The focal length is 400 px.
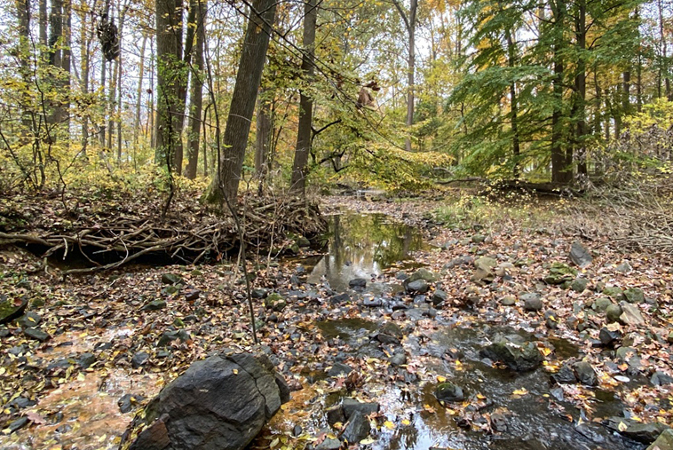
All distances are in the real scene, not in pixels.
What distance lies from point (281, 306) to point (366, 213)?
435 inches

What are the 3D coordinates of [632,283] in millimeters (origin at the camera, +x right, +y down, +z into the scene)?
(4403, 865, 5349)

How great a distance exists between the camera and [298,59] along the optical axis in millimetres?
4021

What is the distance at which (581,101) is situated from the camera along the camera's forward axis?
10976mm

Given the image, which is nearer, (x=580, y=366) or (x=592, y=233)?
(x=580, y=366)

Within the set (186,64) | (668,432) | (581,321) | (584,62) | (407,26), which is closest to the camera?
(668,432)

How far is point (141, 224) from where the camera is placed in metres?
7.51

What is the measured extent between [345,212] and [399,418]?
1356 cm

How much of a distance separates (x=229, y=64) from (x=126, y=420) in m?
8.73

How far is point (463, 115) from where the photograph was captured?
14.5 meters

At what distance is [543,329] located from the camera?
489cm

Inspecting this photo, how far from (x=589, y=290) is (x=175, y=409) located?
17.9 feet

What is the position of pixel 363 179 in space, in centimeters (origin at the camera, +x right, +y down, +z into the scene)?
(89, -134, 1145)

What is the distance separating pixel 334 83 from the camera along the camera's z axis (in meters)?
3.96

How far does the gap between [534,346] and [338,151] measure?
8.02 metres

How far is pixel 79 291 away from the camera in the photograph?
6178 mm

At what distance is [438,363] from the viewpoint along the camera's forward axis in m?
4.44

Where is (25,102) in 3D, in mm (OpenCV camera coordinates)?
(-5389, -2209, 7828)

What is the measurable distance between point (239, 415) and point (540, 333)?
3686mm

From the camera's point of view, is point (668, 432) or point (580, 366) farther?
point (580, 366)

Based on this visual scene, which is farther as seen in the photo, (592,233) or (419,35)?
(419,35)

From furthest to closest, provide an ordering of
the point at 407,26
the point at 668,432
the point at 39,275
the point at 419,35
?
the point at 419,35 → the point at 407,26 → the point at 39,275 → the point at 668,432

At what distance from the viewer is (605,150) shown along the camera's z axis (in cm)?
974
